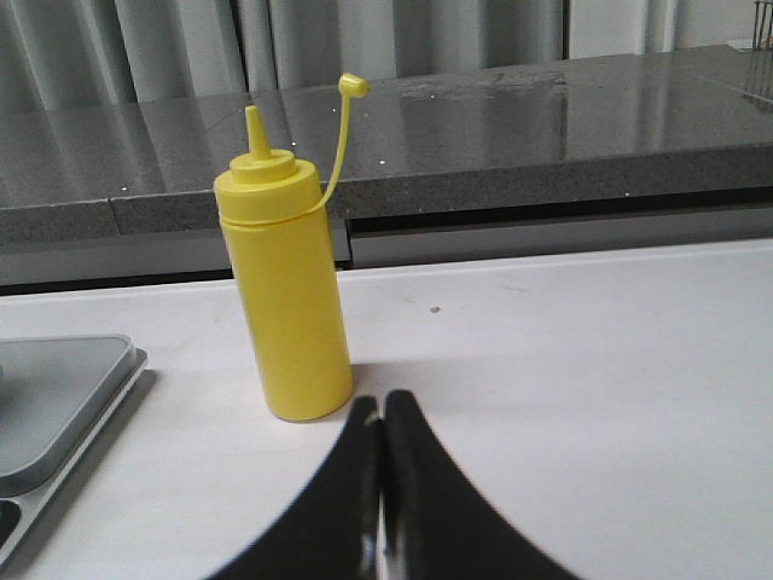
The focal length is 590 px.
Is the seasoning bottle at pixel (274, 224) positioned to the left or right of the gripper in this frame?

left

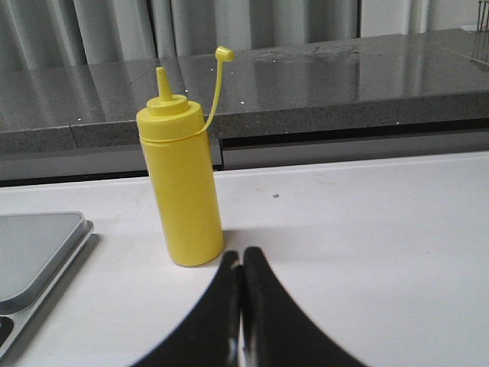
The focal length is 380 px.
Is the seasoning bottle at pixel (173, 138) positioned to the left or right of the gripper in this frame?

left

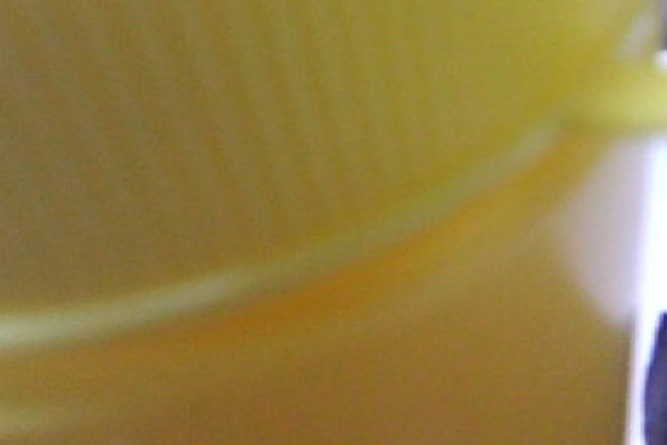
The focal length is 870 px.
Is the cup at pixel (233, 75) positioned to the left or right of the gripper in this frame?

left

